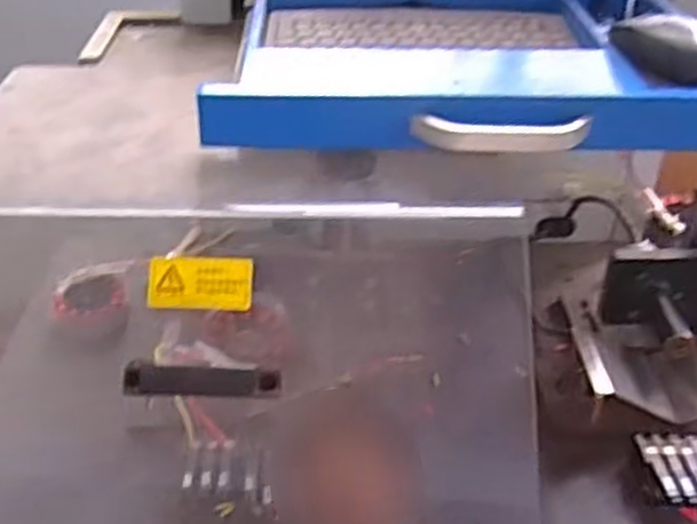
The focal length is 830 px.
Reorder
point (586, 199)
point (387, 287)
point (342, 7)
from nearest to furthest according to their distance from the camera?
point (342, 7), point (387, 287), point (586, 199)

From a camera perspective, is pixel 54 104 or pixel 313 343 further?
pixel 313 343

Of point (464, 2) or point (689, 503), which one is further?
point (464, 2)

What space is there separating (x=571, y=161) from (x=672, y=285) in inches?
9.50

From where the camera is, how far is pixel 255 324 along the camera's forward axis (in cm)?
83.2

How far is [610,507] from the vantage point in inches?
30.58

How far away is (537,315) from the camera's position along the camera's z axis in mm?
994

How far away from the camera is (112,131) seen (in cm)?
70.1

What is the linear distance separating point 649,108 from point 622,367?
28.3 centimetres

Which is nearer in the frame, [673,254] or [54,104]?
[54,104]

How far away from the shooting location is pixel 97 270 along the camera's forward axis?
0.97 m

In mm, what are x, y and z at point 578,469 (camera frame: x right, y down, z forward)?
(218, 197, 805)

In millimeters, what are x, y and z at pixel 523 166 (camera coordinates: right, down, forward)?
(227, -125, 1085)

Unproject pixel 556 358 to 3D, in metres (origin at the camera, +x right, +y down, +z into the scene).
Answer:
(0.230, 0.107, 0.934)

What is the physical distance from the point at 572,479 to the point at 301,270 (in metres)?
0.34

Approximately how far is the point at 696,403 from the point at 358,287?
35.3 centimetres

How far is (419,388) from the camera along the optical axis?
0.91 meters

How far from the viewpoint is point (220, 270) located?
588 mm

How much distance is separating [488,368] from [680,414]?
0.20 metres

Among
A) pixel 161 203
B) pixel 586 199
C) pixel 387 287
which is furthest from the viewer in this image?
pixel 586 199

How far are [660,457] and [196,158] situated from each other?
1.641 feet

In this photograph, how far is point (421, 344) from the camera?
92.8 cm

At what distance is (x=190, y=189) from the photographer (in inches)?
25.41
